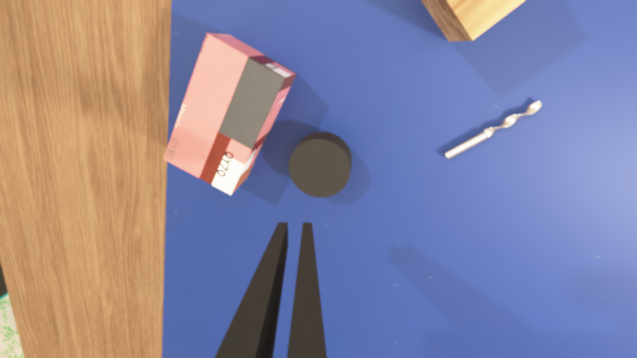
I need to point straight at the surface at x=44, y=357. How much left/right, how much up/down? A rough figure will do.
=> 30 cm to the left / 24 cm down
I need to point straight at the drill bit. How much left/right, how much up/down? A rough figure will do.
=> 12 cm to the right / 3 cm up
I need to point straight at the surface at x=150, y=84. How much left/right, how much up/down? A rough figure will do.
=> 11 cm to the left / 6 cm up
I need to point straight at the box at x=227, y=111. How much left/right, how much up/down? A rough figure will do.
=> 4 cm to the left / 5 cm up
I need to point straight at the surface at x=517, y=283. How much left/right, how much up/down? A rough figure will do.
=> 16 cm to the right / 8 cm down
Relative move from jaws to the cap? A rough figure will do.
=> 1 cm to the right / 1 cm up / 7 cm forward
depth of the drill bit
A rough figure will do.
=> 21 cm
if the hand moves 12 cm straight ahead, does it still fall short of the box at x=227, y=111
True or false?
=> False
